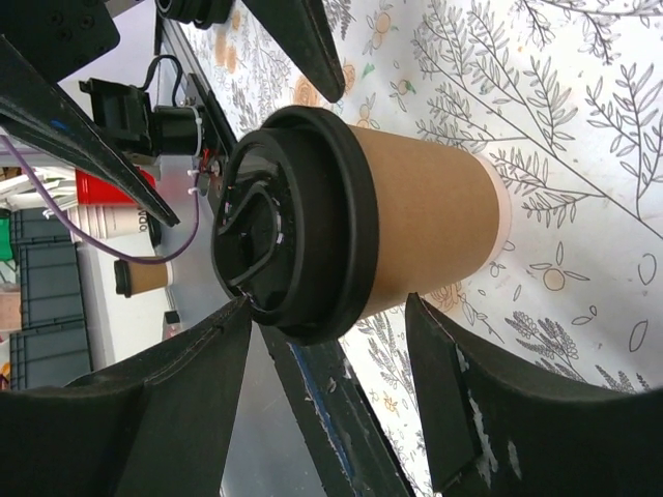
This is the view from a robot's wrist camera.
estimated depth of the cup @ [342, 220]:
12.4 cm
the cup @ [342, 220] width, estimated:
7.6 cm
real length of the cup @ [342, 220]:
11.1 cm
